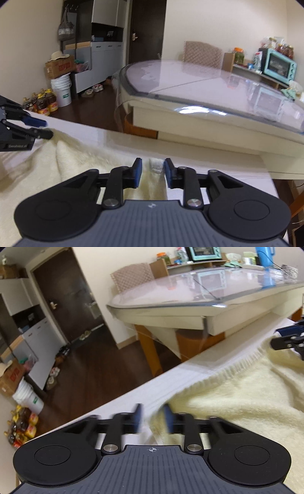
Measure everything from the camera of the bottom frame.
Question: What's the range from the camera to the chair @ <133, 275>?
Answer: Looks like 1.21 meters.

Question: What's the range from the camera to the white table @ <133, 397>?
Answer: Looks like 0.23 meters.

Question: What's the range from the camera to the surface at <53, 411>?
Answer: Looks like 1.27 meters.

Question: What's the range from the camera to the fluffy cream towel @ <237, 399>?
Answer: Looks like 0.16 meters.

Question: What's the range from the camera to the surface at <57, 333>?
Answer: Looks like 2.48 meters.

Question: What's the range from the camera to the surface at <53, 446>?
Answer: Looks like 0.05 meters.

Question: Tell me how far into the scene the surface at <42, 397> sits, measured from the camera.
Answer: 1.51 meters.

Question: Looking at this photo, what's the depth of the surface at <175, 442>?
Answer: Depth: 0.15 meters.

